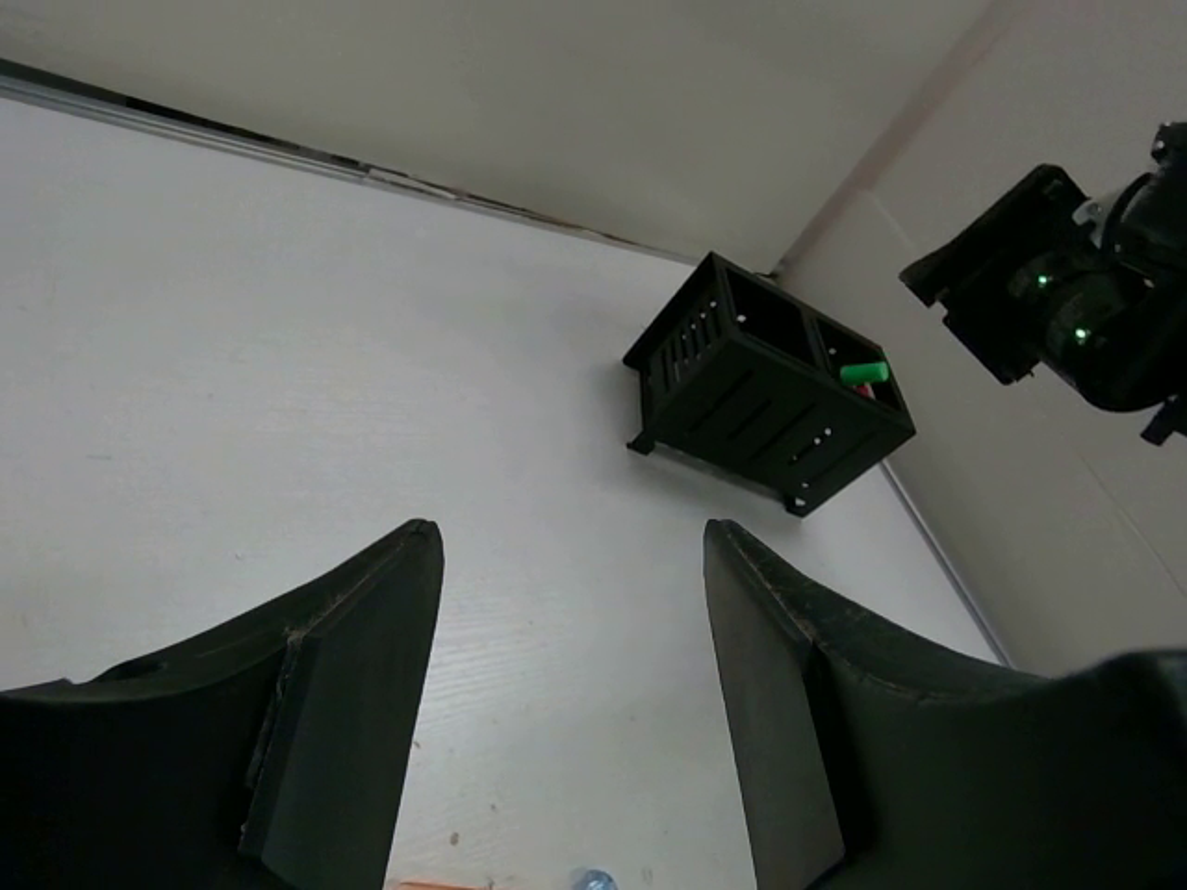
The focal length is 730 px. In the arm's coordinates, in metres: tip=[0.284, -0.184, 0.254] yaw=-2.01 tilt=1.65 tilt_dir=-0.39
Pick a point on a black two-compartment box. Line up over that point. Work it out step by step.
Black two-compartment box: pixel (742, 399)
Where the gripper would land: (290, 845)
Gap right in the picture ~ 0.216 m
Gap up in the picture ~ 0.309 m
Picture right, in the arm's axes = (cos(yaw), sin(yaw)) = (cos(-2.01), sin(-2.01)) = (-0.425, -0.905)
Picture up, in the arm's axes = (-sin(yaw), cos(yaw)) = (0.905, -0.425)
Move = gap right * picture right + gap up * picture up = 0.216 * (-0.425, -0.905) + 0.309 * (0.905, -0.425) = (0.188, -0.327) m
Goal = tip + move = (0.284, -0.184) + (0.188, -0.327) = (0.472, -0.511) m
Length of the move = sqrt(0.188**2 + (-0.327)**2) = 0.377 m
Lined up before moving (within 0.02 m)? 0.377 >= 0.02, so no
